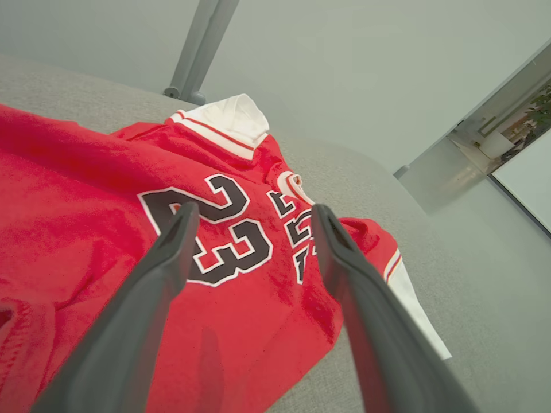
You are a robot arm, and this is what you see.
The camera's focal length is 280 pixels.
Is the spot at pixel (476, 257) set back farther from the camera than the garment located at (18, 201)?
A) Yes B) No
A

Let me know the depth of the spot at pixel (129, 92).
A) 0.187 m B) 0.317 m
B

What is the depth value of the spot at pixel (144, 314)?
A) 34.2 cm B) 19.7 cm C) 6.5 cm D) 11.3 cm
C

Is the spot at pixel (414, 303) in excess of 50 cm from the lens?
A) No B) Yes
A

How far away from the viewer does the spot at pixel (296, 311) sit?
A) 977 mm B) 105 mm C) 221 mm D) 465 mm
C

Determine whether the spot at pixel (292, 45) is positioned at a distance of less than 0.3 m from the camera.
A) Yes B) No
B

